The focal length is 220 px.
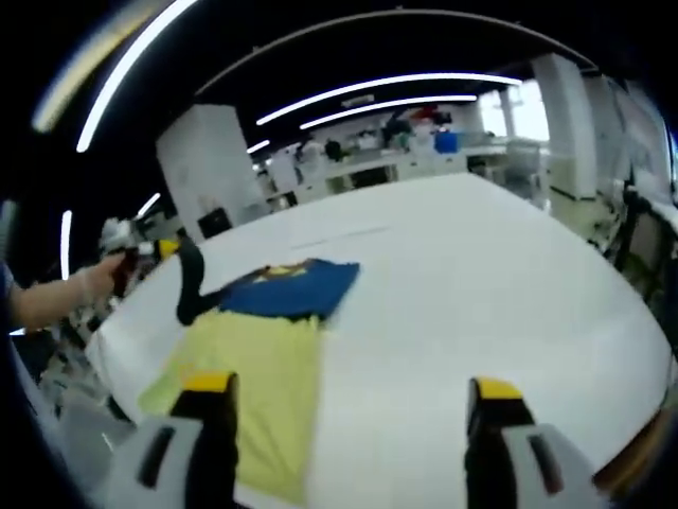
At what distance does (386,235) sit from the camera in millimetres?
509

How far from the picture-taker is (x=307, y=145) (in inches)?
157.19

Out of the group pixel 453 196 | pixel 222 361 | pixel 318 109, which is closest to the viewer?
pixel 222 361

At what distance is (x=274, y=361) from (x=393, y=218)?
475mm

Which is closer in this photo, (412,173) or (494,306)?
(494,306)

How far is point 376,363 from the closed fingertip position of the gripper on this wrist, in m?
0.112

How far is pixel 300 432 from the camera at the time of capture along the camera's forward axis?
0.170 metres

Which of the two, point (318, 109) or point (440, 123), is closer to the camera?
point (440, 123)

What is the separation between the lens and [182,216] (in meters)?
2.506

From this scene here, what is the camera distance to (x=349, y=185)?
3.165 metres

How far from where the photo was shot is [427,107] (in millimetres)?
4677

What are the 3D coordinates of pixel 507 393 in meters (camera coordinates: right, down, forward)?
(0.070, 0.053, 0.069)

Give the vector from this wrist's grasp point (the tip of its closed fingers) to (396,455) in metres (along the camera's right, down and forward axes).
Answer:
(0.028, 0.095, 0.009)

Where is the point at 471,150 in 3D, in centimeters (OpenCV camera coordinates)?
(147.3, -150.1, 207.5)

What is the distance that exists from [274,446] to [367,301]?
0.233 meters

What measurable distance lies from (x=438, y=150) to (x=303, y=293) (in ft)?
8.378

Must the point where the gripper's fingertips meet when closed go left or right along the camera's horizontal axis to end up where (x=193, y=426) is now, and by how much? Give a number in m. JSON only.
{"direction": "left", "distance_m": 0.068}

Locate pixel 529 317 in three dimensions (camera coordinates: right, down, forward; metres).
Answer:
(0.220, 0.053, 0.203)

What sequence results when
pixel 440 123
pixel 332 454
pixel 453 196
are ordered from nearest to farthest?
1. pixel 332 454
2. pixel 453 196
3. pixel 440 123

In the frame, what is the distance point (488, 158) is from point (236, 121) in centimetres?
388.1

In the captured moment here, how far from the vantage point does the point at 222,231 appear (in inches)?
96.72

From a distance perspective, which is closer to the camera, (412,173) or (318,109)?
(412,173)

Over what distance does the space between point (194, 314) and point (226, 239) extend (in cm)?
79.5

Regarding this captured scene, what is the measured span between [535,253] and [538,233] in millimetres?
94

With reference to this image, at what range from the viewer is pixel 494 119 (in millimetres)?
3831

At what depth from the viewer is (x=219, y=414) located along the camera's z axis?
0.213 feet

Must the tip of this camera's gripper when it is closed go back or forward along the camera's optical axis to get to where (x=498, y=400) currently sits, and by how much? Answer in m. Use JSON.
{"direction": "back", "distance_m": 0.059}
